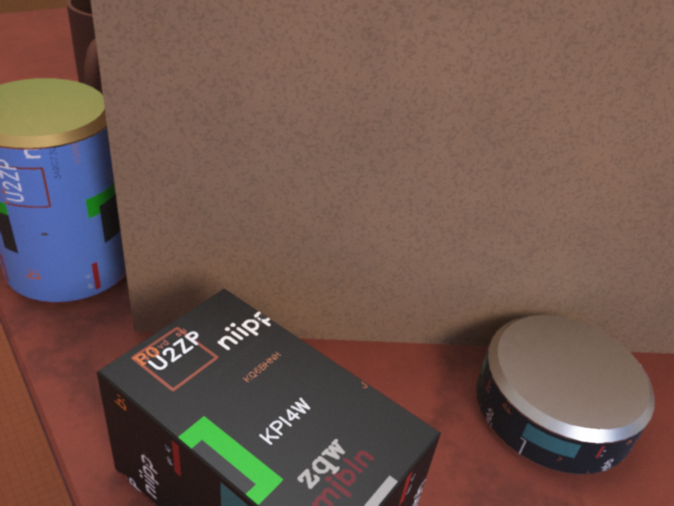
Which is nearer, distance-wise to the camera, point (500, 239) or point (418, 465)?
point (418, 465)

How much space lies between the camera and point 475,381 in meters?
0.366

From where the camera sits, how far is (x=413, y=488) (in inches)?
10.23

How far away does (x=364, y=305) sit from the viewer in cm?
36.4

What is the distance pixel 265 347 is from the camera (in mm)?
277

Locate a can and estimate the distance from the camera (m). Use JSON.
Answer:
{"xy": [57, 192], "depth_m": 0.332}

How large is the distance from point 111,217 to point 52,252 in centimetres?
3.6

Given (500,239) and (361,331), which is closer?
(500,239)

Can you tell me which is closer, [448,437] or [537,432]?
[537,432]

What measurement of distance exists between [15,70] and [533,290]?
1.696ft

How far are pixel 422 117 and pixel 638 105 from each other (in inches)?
3.85

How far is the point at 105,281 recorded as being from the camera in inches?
15.07

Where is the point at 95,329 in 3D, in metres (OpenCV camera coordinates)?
(-0.137, 0.043, 0.368)

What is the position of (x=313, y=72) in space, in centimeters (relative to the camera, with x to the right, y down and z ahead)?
(-1.0, -7.7, 27.7)

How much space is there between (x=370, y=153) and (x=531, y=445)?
6.39 inches

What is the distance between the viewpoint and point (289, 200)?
318 mm

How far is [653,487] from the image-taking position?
324 mm

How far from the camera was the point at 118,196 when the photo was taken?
31.3cm
